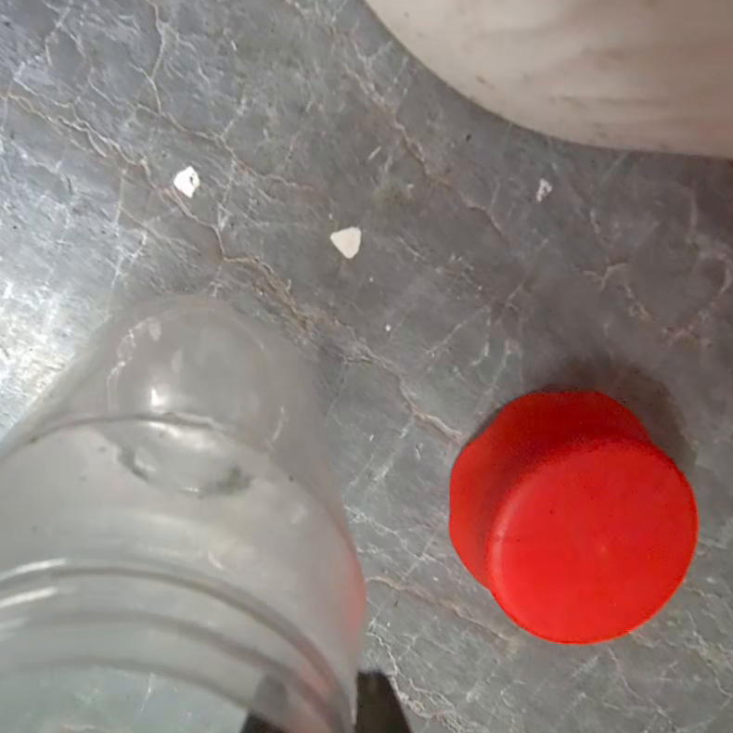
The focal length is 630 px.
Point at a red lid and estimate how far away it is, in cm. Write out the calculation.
Pixel: (571, 500)
Endpoints: (489, 589), (654, 446)
Apparent size = sqrt((654 - 489)**2 + (589 - 446)**2) = 218 px
Actual size ~ 6.1 cm
Depth = focal length * actual size / apparent size = 630 * 6.1 / 218 = 17.6 cm
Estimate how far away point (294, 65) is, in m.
0.171
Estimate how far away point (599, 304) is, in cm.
19.6
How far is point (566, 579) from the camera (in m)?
0.185
